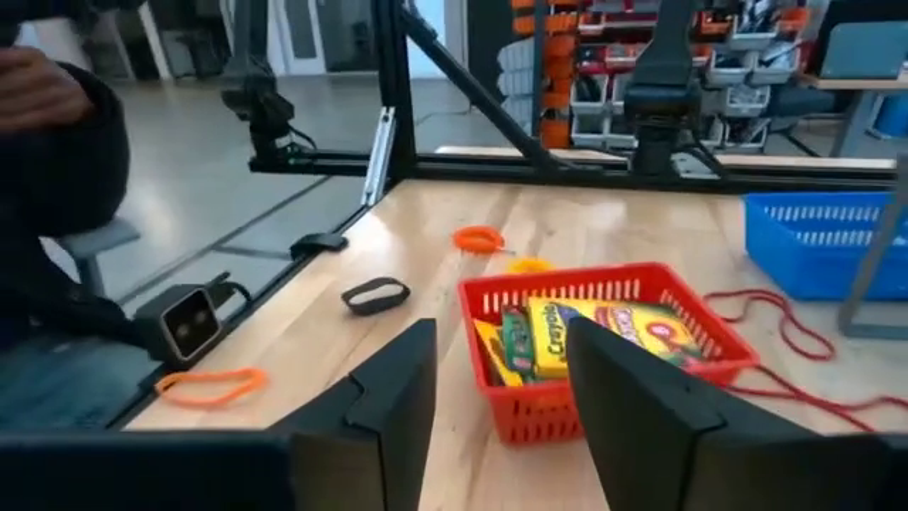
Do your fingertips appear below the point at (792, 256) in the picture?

yes

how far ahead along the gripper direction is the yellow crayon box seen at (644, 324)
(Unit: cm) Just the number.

15.8

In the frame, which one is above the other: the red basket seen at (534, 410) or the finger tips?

the finger tips

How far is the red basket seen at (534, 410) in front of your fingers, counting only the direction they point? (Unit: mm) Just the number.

103

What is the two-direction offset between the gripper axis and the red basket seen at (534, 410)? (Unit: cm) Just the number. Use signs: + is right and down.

(+3.0, +10.6)

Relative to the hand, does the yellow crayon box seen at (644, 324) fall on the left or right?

right

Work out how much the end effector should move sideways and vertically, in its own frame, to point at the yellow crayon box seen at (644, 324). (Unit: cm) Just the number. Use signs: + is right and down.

(+10.7, +8.4)

